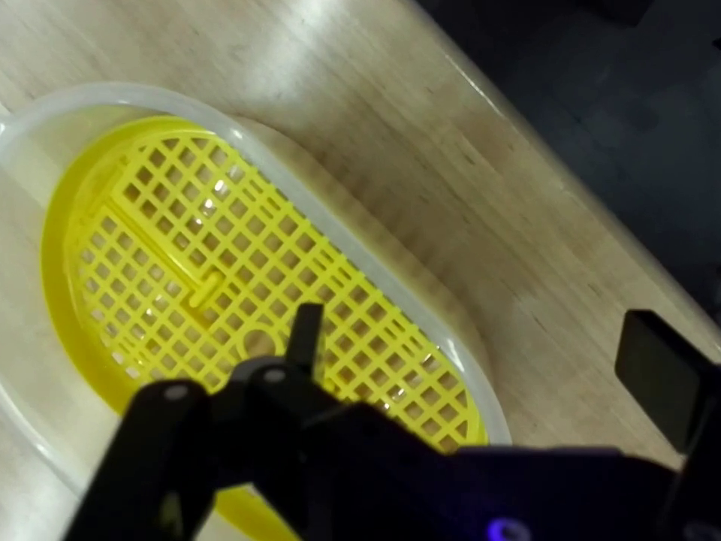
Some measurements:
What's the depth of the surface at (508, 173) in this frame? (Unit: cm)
Roughly 23.1 cm from the viewpoint.
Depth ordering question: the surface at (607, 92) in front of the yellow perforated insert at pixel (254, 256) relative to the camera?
nope
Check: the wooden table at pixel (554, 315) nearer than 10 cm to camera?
nope
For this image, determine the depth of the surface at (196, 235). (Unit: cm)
Depth: 25.5 cm.
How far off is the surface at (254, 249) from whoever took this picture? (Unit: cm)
Looks like 24.9 cm.
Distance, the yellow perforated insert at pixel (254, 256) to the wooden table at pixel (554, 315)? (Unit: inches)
Just about 5.4 in.
